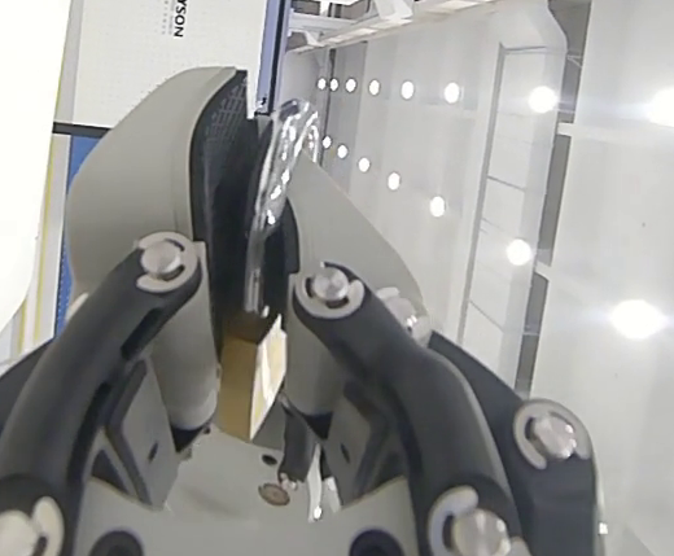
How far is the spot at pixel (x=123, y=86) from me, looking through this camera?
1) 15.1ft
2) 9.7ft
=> 2
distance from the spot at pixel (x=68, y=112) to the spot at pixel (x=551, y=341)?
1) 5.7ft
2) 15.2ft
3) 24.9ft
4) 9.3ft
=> 3
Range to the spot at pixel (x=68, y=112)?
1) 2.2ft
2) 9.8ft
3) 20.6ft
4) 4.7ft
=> 2
